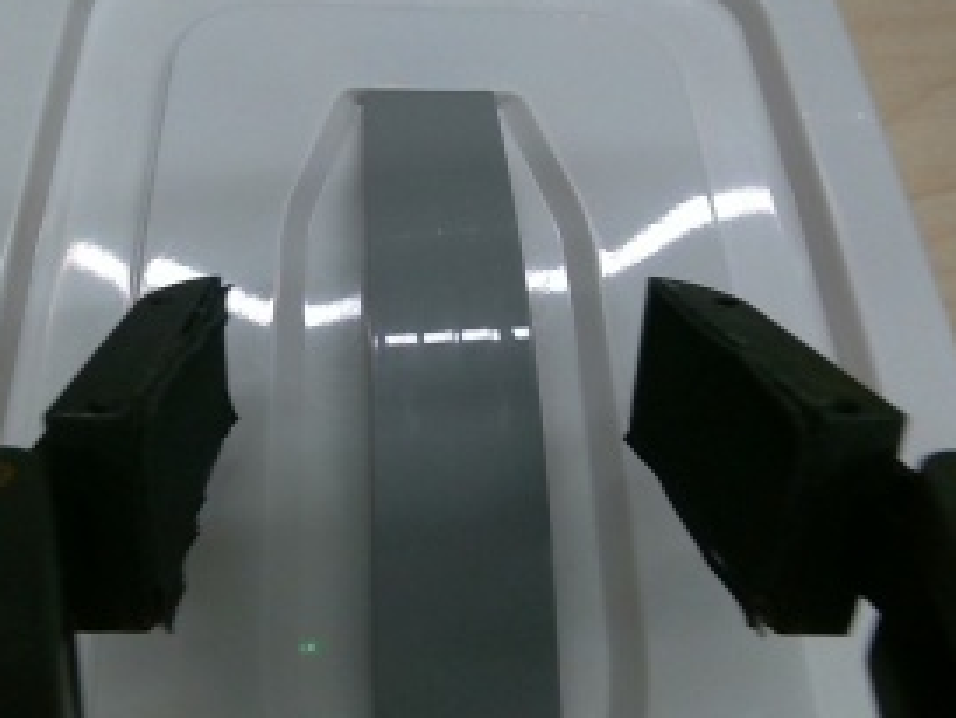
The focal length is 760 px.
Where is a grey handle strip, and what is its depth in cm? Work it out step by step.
Position in the image: (463, 544)
Edges: (371, 406), (535, 403)
Size in the image = sqrt((535 - 371)**2 + (406 - 403)**2) = 164 px
Actual size ~ 2.4 cm
Distance = focal length * actual size / size in the image = 760 * 2.4 / 164 = 11.1 cm
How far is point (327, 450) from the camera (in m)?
0.13
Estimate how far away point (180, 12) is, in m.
0.15
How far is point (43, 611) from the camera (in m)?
0.05
